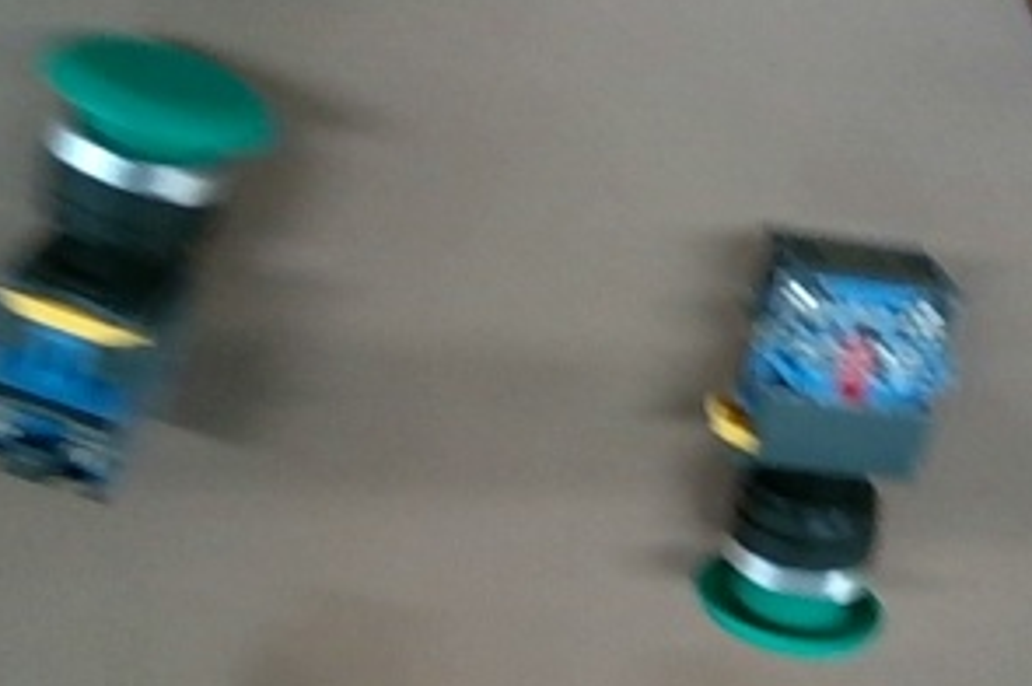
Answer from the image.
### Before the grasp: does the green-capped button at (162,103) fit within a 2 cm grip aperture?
No

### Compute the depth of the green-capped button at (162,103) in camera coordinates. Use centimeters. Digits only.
22.9

